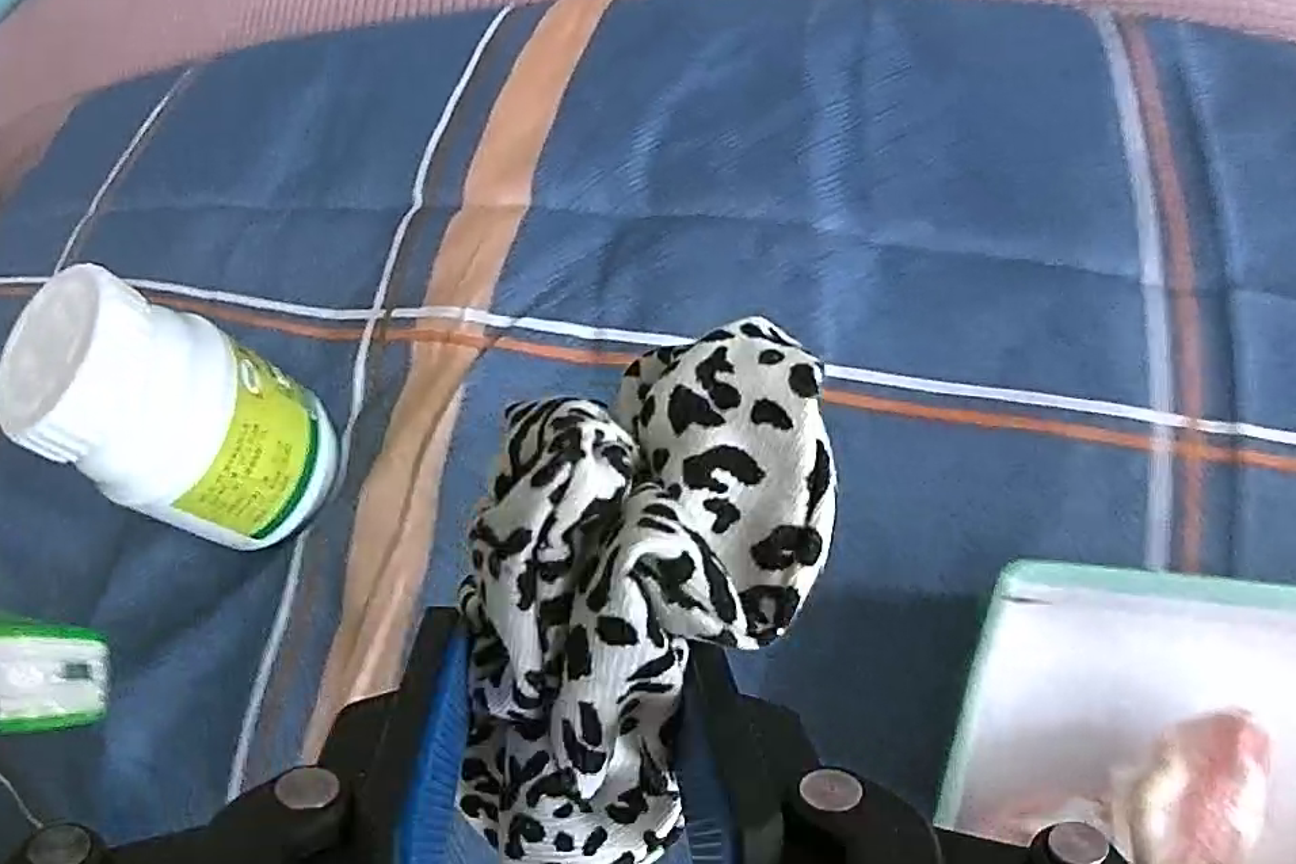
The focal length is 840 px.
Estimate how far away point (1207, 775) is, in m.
0.109
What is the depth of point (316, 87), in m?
0.335
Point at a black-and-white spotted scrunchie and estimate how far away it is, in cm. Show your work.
Pixel: (666, 518)
Endpoints: (471, 552), (764, 644)
Size in pixels = √((764 − 471)² + (644 − 552)²) = 307 px
Real size ≈ 3.8 cm
Depth = focal length × real size ÷ size in pixels = 840 × 3.8 ÷ 307 = 10.4 cm
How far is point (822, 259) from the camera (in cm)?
21.7
